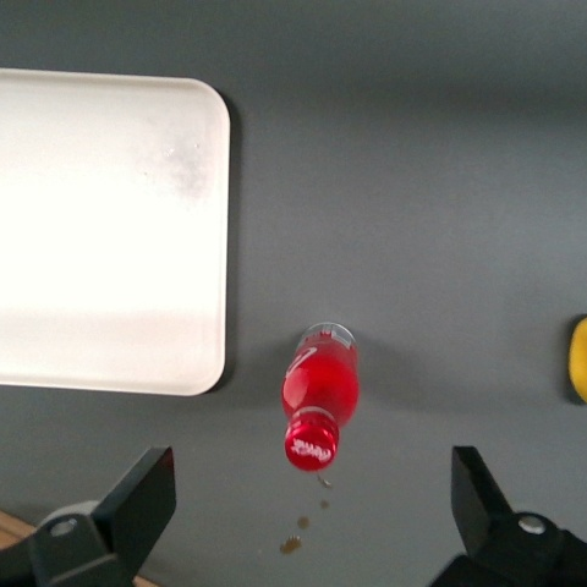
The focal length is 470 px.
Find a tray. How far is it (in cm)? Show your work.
Location: (62, 221)
Edge pixels: (79, 388), (86, 74)
Span in pixels = √((86 - 79)² + (388 - 74)²) = 314 px
Actual span ≈ 27.2 cm
Distance = focal length × actual span / span in pixels = 470 × 27.2 / 314 = 40.7 cm
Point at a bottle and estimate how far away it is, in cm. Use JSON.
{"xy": [322, 393], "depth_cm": 27.8}
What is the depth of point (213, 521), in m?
0.45
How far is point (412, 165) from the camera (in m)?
0.40
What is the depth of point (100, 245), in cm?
40.7
